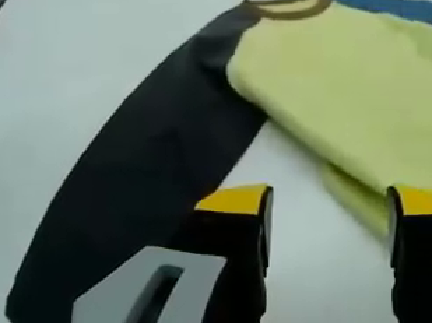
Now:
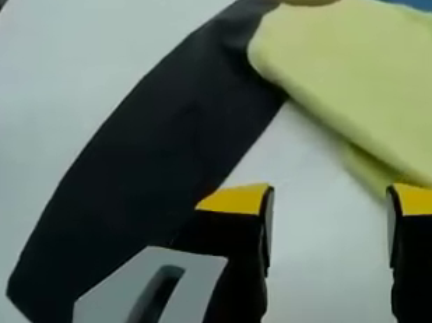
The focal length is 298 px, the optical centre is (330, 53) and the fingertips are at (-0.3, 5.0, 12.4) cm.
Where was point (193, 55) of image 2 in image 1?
[175, 73]
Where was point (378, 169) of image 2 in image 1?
[356, 188]
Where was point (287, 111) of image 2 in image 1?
[267, 130]
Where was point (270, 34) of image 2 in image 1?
[250, 51]
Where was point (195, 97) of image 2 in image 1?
[176, 117]
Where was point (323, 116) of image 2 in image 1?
[302, 137]
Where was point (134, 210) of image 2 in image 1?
[123, 228]
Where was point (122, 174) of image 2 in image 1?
[110, 193]
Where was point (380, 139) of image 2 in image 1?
[359, 157]
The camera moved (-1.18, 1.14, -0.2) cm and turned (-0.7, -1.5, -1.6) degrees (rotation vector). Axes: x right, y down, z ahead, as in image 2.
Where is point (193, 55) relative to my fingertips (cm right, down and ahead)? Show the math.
In image 1: (175, 73)
Lens distortion: too large to triangulate
Estimated depth ≈ 27.5 cm
Right of the camera ≈ -13.6 cm
Down from the camera ≈ 0.1 cm
From the fingertips = (right, down, depth) − fingertips = (-13.6, 0.1, 27.5) − (-0.3, 5.0, 12.4) = (-13.3, -4.9, 15.1) cm
Between the fingers? no
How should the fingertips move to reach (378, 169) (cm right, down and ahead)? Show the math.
In image 1: (356, 188)
Lens distortion: too large to triangulate
Estimated depth ≈ 20.5 cm
Right of the camera ≈ 3.6 cm
Down from the camera ≈ 8.5 cm
From the fingertips = (right, down, depth) − fingertips = (3.6, 8.5, 20.5) − (-0.3, 5.0, 12.4) = (3.9, 3.5, 8.1) cm
Between the fingers? no
